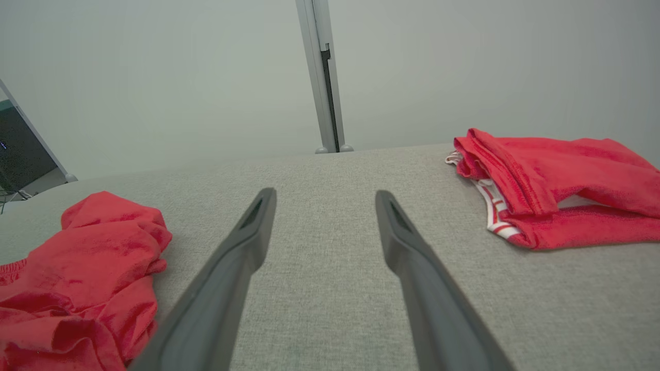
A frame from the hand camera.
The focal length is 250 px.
Is pixel (469, 18) more remote from the camera than pixel (447, 242)? Yes or no?
Answer:
Yes.
What distance is pixel (309, 226) from the camera at? (Unit: inches) Answer in a sentence.
Answer:
From the lens, pixel (309, 226) is about 10.2 inches away.
Which sits further from the lens, pixel (469, 110) or pixel (362, 243)? Answer in a sentence.
Answer:
As for pixel (362, 243) and pixel (469, 110), the farther away is pixel (469, 110).
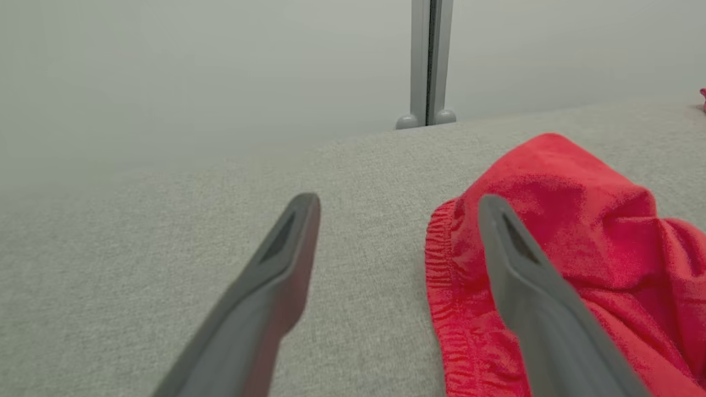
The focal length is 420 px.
Is pixel (452, 72) more remote from the camera than pixel (254, 355)? Yes or no?
Answer:
Yes.
What distance is pixel (640, 194) from the camera at? (Unit: inches) Answer in a sentence.
Answer:
From the lens, pixel (640, 194) is about 6.1 inches away.
Which sits further from the lens, pixel (204, 113) or pixel (648, 350)? Answer in a sentence.
Answer:
As for pixel (648, 350) and pixel (204, 113), the farther away is pixel (204, 113).
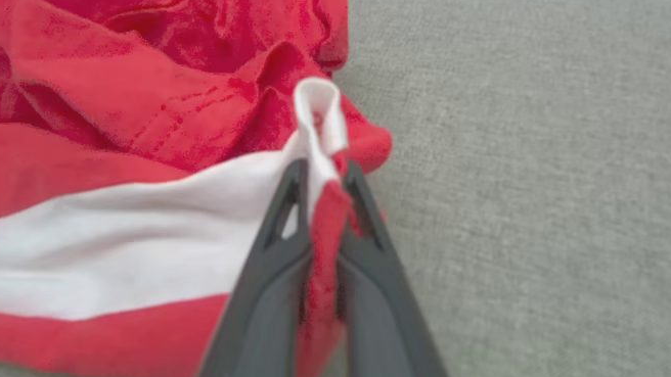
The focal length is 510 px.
Is pixel (635, 205) more remote from the camera than pixel (462, 113)? Yes or no?
Answer:
No.
What distance is pixel (473, 194) from the camera at? (Unit: inches) Answer in a sentence.
Answer:
From the lens, pixel (473, 194) is about 5.9 inches away.
Which sits further from the lens, pixel (617, 100) or pixel (632, 239)? Answer in a sentence.
Answer:
As for pixel (632, 239) and pixel (617, 100), the farther away is pixel (617, 100).
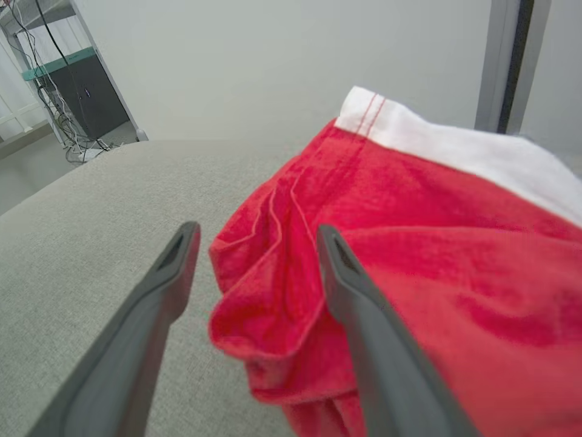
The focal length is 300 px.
Is pixel (224, 386) more remote from the camera than pixel (216, 157)? Yes or no?
Answer:
No.
What distance is pixel (184, 206) from the camera at? (Unit: inches) Answer in a sentence.
Answer:
From the lens, pixel (184, 206) is about 11.3 inches away.
Which sits further from the lens, pixel (143, 167) or pixel (287, 102)? Answer in a sentence.
Answer:
As for pixel (287, 102) and pixel (143, 167), the farther away is pixel (287, 102).
